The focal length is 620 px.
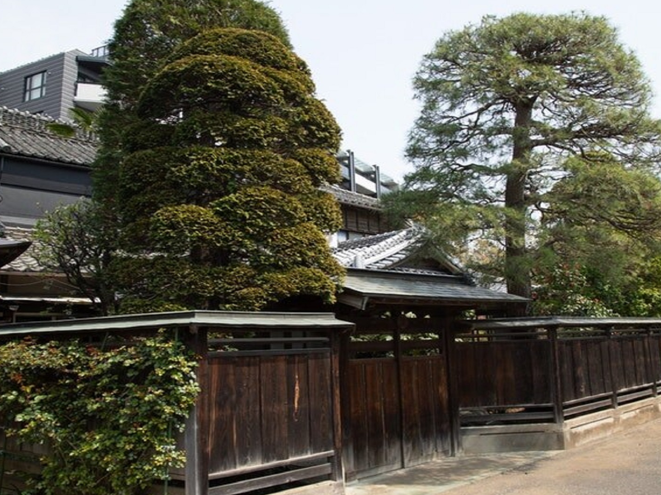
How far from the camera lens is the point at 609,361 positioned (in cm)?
1359

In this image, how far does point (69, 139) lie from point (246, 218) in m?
12.4

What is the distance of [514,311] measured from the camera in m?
13.1

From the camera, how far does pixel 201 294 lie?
7.90 metres

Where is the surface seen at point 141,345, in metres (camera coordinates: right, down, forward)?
(-1.93, 1.00, 6.39)

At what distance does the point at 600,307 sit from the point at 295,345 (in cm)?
1074

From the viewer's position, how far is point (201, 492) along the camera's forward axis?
6124 millimetres

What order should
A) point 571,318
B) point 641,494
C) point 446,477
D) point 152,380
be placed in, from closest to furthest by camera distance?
point 152,380
point 641,494
point 446,477
point 571,318

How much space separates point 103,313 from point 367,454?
477 cm

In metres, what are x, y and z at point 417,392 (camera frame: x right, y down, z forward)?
(1.53, 2.53, 10.72)

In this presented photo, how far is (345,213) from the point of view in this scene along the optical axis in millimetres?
22241

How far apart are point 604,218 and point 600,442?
447cm

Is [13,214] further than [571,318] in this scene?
Yes

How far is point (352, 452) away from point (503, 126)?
7.13 meters

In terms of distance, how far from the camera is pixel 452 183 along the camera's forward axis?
12.3 m

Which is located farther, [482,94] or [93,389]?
[482,94]

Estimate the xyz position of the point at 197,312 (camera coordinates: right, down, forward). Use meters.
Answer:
(-1.33, 0.66, 6.26)

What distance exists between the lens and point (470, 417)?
11760 millimetres

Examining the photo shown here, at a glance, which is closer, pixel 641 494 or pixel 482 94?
pixel 641 494

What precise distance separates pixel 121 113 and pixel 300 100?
127 inches

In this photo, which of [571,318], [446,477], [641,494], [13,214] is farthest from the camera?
[13,214]

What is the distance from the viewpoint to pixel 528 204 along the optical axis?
40.4 ft

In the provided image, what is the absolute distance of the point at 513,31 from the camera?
12052mm
